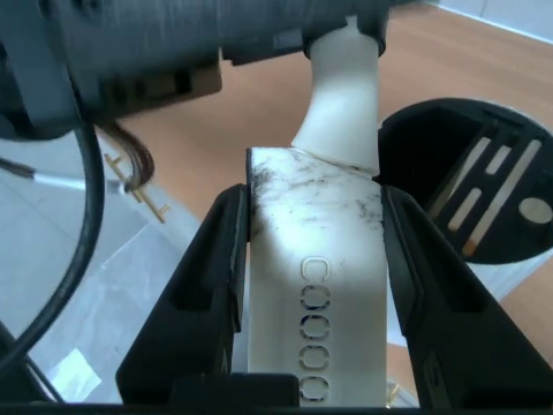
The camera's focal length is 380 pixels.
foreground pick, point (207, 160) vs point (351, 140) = point (351, 140)
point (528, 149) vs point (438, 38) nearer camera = point (528, 149)
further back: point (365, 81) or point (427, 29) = point (427, 29)
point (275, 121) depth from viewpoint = 60.6 cm
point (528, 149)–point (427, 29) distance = 54.3 cm
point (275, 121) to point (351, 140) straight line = 48.7 cm
